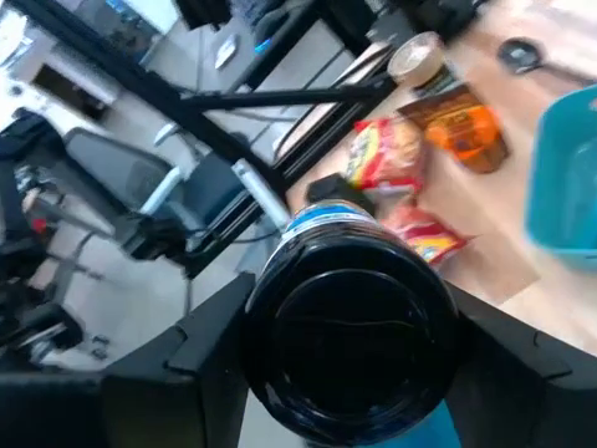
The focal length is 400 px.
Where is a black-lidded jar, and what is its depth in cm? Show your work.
Pixel: (350, 342)
Edges: (264, 270), (435, 407)
Size in pixels = √((435 − 264)² + (407 − 270)²) = 219 px
True size ≈ 4.5 cm
Distance = focal length × true size / size in pixels = 400 × 4.5 / 219 = 8.2 cm
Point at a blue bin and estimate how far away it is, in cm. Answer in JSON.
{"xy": [571, 125], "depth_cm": 36.5}
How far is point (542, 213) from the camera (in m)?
0.336
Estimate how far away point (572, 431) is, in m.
0.053
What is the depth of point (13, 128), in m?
0.639
